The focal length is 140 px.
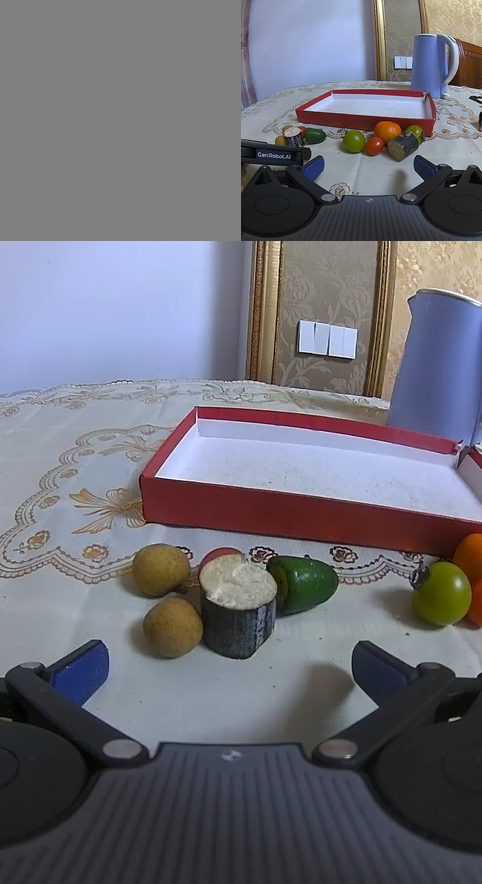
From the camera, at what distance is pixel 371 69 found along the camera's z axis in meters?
1.034

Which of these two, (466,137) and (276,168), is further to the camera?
(466,137)

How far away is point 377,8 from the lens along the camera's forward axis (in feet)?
2.428

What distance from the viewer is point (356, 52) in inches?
38.68

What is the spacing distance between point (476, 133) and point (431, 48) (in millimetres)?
314

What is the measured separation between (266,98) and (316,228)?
87.0 centimetres

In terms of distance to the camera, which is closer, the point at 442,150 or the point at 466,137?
the point at 442,150

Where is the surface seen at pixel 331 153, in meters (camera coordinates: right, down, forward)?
(-0.049, 0.052, 0.215)

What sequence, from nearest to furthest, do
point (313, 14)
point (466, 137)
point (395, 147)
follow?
point (395, 147), point (466, 137), point (313, 14)

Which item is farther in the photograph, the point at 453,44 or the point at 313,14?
the point at 313,14

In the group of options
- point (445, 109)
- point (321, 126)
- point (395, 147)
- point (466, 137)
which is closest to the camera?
point (395, 147)

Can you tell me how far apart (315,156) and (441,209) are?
200mm

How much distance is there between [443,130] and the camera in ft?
0.786

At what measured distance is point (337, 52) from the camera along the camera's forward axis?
0.984 meters

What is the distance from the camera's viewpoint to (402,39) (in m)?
0.847

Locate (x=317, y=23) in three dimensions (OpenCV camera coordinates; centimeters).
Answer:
(-36.0, -78.2, 87.6)

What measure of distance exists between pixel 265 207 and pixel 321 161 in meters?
0.081

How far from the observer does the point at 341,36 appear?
931 mm

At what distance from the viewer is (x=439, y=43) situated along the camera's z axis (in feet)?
1.178

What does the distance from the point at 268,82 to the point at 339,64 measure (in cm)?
71.6

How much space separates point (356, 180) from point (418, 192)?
115 millimetres

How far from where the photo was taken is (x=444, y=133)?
0.233 metres

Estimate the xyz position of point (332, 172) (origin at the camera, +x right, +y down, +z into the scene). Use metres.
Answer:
(-0.040, 0.070, 0.175)
